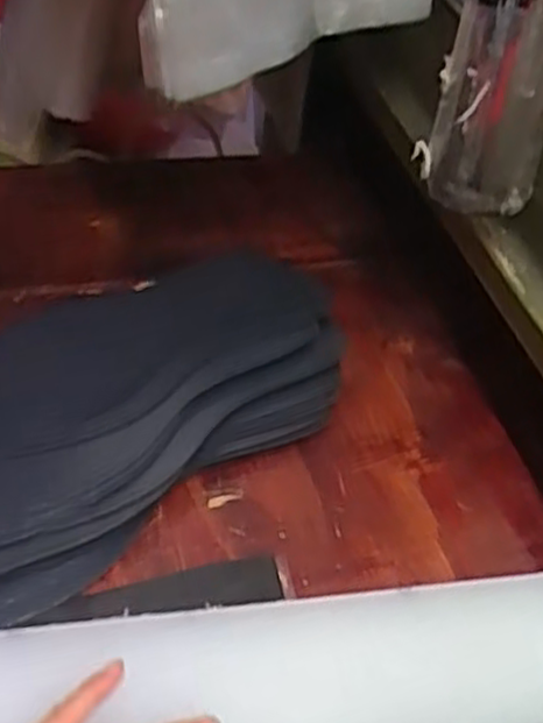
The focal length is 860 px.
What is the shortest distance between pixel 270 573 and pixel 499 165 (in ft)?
0.991

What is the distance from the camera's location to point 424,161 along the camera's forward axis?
0.592m

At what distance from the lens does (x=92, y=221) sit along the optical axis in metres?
0.780

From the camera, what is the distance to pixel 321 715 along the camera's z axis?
1.382ft

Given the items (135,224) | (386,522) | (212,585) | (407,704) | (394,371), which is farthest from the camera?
(135,224)

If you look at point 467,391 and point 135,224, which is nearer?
point 467,391

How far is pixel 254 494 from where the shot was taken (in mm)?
564

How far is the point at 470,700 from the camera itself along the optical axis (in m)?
0.434

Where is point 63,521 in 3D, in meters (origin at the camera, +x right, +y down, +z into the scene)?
(-0.120, 0.092, 0.488)

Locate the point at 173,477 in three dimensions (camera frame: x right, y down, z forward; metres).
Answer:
(-0.063, 0.074, 0.540)

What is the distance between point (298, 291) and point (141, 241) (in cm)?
16.3

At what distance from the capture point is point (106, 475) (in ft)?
1.670

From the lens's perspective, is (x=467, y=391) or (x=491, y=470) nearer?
(x=491, y=470)

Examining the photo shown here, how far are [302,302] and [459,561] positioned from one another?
233 millimetres

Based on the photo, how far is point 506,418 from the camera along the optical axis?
639 mm

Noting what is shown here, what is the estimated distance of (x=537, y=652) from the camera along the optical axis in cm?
45.9

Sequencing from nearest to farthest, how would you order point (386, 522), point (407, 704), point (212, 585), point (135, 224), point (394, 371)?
point (407, 704)
point (212, 585)
point (386, 522)
point (394, 371)
point (135, 224)

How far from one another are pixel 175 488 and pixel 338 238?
1.185ft

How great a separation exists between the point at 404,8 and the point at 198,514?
0.417 m

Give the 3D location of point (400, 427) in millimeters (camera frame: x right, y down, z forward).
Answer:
(93, 48, 620)

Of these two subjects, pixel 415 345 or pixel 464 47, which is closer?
pixel 464 47

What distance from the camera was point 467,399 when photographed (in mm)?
661

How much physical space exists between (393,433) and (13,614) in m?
0.287
